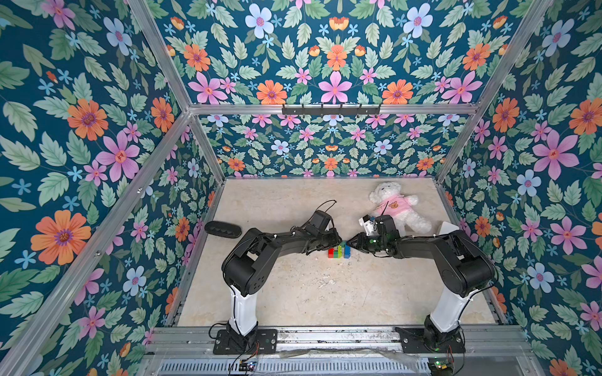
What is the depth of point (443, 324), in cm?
62.2
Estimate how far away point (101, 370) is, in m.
0.594
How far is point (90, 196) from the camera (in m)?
0.569
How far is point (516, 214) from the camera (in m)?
0.802
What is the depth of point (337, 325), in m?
0.790
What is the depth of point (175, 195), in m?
0.911
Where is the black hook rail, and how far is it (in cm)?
(286, 111), 92.9 cm
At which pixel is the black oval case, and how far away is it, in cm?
(225, 229), 98.5 cm
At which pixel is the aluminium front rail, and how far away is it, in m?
(168, 350), 0.739 m
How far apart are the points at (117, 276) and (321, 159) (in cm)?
89.0
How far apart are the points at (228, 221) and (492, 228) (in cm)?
110.8
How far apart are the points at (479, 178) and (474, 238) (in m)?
0.264
